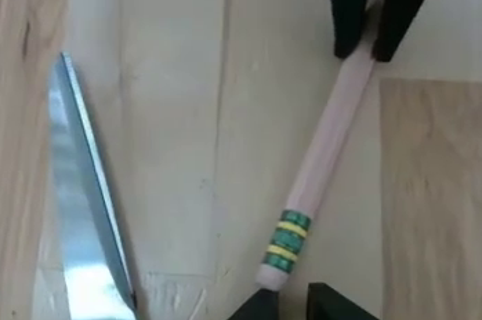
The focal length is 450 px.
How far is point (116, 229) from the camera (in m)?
0.11
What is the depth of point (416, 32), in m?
0.13
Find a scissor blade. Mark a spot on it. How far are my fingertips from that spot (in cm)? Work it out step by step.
Where the fingertips would meet: at (294, 304), depth ≈ 11.0 cm
Scissor blade: at (94, 262), depth ≈ 11.0 cm
Forward = object depth - fingertip depth = 11.0 - 11.0 = 0.0 cm
Right of the fingertips ≈ -4.9 cm
Down from the fingertips ≈ -1.0 cm
Total distance = √(forward² + right² + down²) = √(0.0² + (-4.9)² + (-1.0)²) = 5.0 cm
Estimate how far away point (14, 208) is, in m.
0.12
